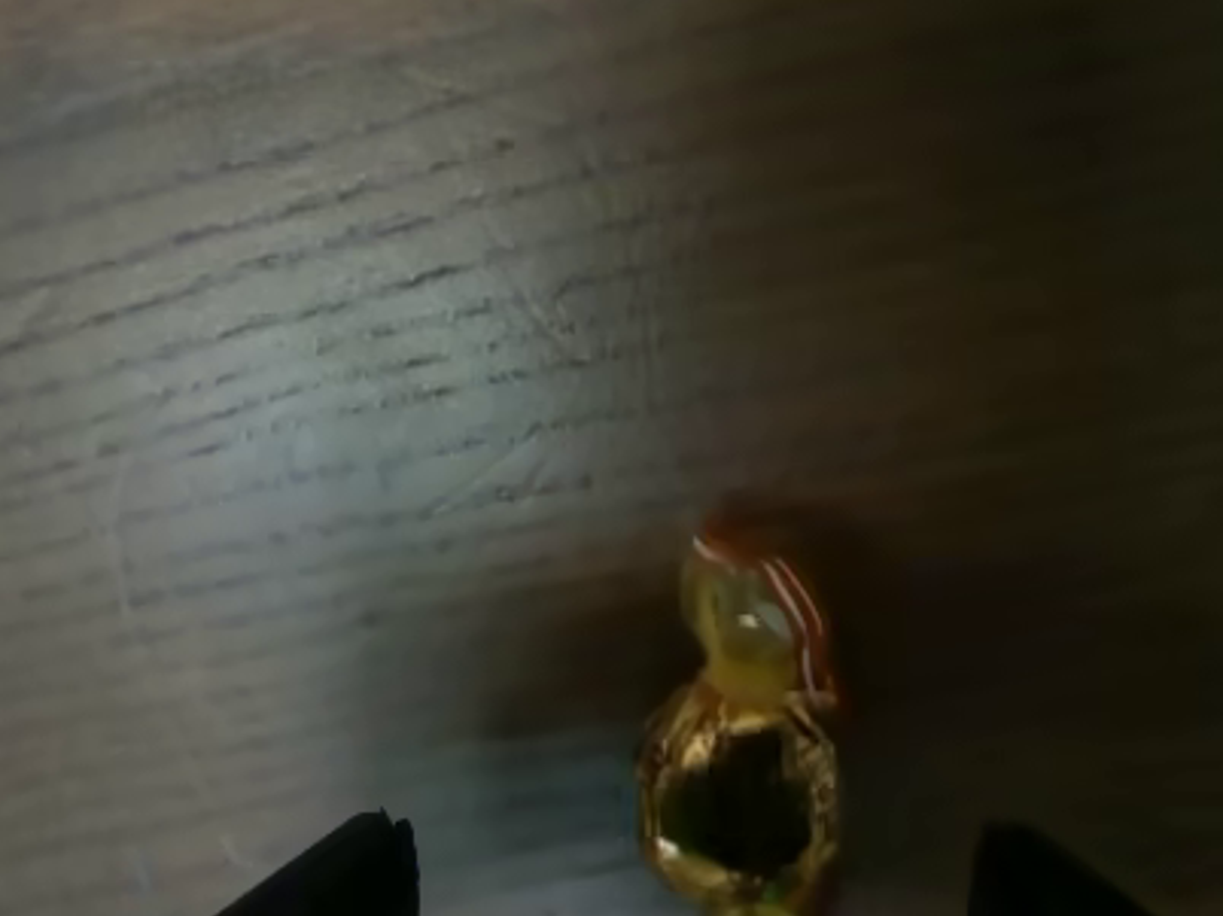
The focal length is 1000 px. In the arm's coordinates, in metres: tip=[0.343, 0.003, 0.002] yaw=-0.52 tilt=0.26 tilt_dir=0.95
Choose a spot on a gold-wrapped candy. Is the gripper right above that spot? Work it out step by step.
Gold-wrapped candy: at (734, 762)
Going straight down, the gripper lands at: (709, 819)
Gap right in the picture ≈ 0.002 m
Gap up in the picture ≈ 0.006 m
Picture right, in the arm's axes = (cos(yaw), sin(yaw)) = (cos(-0.52), sin(-0.52)) = (0.868, -0.497)
Picture up, in the arm's axes = (-sin(yaw), cos(yaw)) = (0.497, 0.868)
Move = gap right * picture right + gap up * picture up = 0.002 * (0.868, -0.497) + 0.006 * (0.497, 0.868) = (0.005, 0.004) m
New position = tip + move = (0.343, 0.003) + (0.005, 0.004) = (0.348, 0.007) m
Length of the move = sqrt(0.005^2 + 0.004^2) = 0.006 m
Lined up (within 0.02 m)? 0.006 < 0.02, so yes
